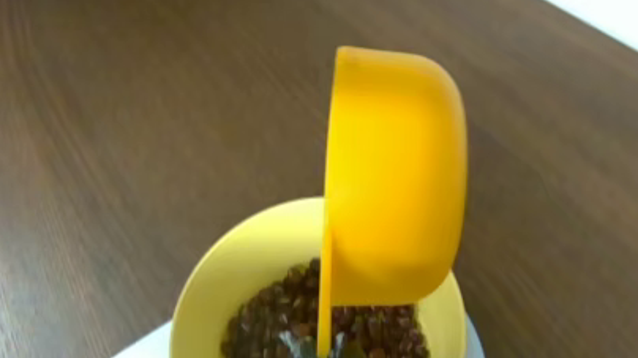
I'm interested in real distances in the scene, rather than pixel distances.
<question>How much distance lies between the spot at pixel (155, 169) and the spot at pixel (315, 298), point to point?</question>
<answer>0.191 metres</answer>
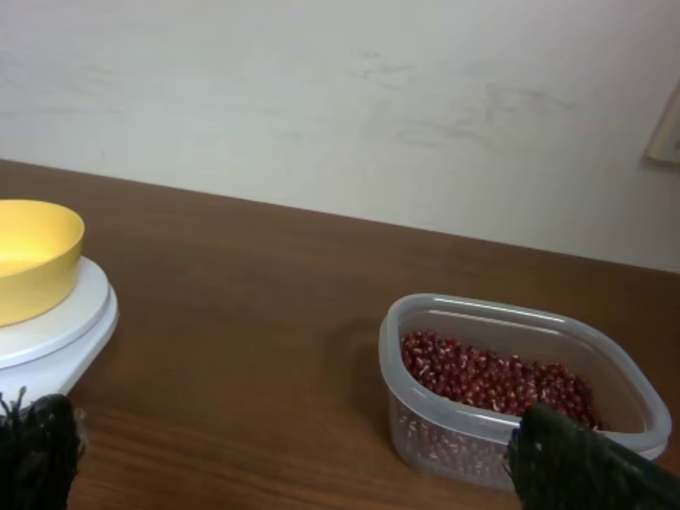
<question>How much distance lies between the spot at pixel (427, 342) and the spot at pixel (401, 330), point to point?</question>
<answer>0.021 metres</answer>
